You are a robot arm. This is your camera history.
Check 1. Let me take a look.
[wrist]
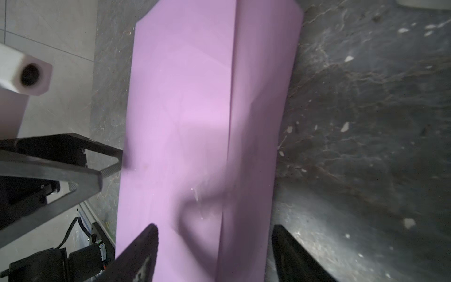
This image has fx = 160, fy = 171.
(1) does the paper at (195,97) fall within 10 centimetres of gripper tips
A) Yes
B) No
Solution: A
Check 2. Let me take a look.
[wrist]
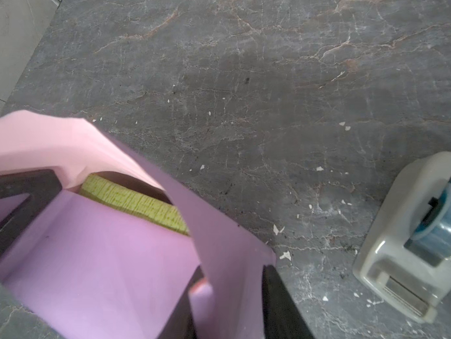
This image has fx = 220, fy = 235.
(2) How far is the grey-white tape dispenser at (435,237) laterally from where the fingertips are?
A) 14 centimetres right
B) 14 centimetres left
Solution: A
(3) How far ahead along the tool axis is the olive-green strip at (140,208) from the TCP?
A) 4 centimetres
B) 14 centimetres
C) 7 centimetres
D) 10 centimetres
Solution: A
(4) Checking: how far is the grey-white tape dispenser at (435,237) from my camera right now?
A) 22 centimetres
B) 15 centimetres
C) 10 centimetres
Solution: B
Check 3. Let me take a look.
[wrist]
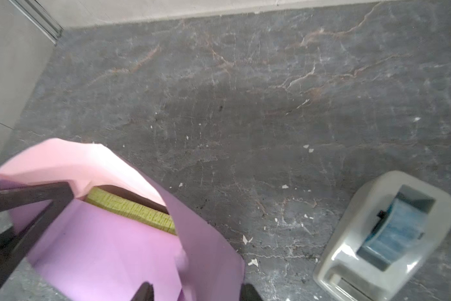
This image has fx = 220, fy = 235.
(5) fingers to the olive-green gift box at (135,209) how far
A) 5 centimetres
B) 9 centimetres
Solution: B
